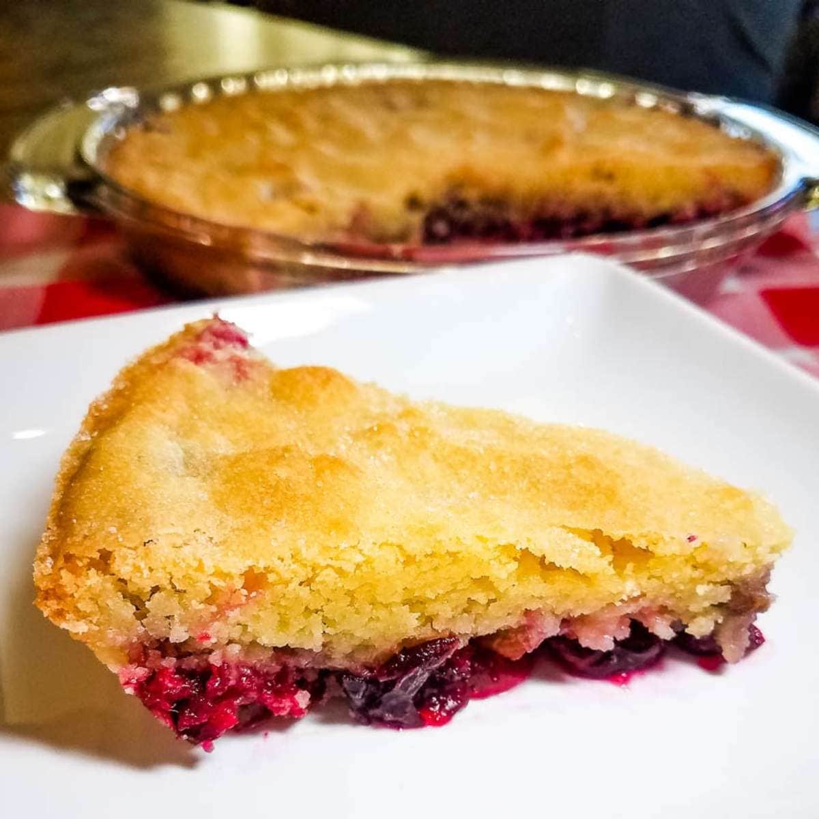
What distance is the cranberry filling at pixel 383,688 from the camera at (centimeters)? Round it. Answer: 22 centimeters
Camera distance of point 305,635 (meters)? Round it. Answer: 0.22 meters
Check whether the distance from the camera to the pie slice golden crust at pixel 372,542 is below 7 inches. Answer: no
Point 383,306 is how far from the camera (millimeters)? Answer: 295 millimeters
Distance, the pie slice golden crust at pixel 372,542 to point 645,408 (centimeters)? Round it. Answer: 8 centimeters
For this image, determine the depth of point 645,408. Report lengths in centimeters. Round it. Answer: 28 centimeters
